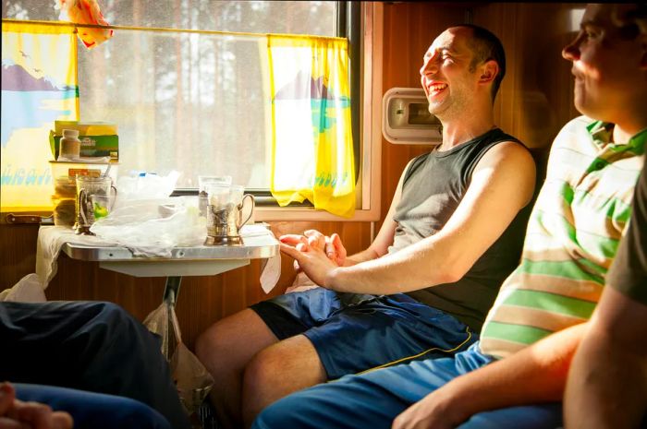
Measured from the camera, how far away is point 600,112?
1.04 metres

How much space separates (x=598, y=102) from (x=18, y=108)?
1824 mm

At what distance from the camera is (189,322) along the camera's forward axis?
8.04 ft

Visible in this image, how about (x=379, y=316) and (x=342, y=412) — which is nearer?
(x=342, y=412)

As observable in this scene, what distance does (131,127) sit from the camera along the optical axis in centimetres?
235

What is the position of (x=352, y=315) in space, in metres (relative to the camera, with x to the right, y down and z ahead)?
(0.08, 0.27, 1.82)

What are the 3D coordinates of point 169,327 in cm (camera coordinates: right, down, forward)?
(-44, 32, 198)

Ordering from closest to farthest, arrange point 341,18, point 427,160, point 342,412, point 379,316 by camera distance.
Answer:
point 342,412 < point 379,316 < point 427,160 < point 341,18

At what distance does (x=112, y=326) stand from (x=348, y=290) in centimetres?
66

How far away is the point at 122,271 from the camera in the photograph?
5.75 ft

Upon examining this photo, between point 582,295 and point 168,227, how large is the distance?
1.12 metres

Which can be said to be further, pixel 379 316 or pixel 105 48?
pixel 105 48

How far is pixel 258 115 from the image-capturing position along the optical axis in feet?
8.20

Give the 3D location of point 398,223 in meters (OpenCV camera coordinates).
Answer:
(0.23, 0.03, 2.13)

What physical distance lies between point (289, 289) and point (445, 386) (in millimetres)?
1270

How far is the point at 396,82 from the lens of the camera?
2539 millimetres

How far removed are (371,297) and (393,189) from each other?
2.59ft

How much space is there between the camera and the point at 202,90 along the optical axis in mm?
2432

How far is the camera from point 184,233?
179cm

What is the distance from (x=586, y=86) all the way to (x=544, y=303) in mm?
343

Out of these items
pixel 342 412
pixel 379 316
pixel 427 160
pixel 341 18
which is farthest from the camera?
pixel 341 18

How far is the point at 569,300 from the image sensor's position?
1.02m
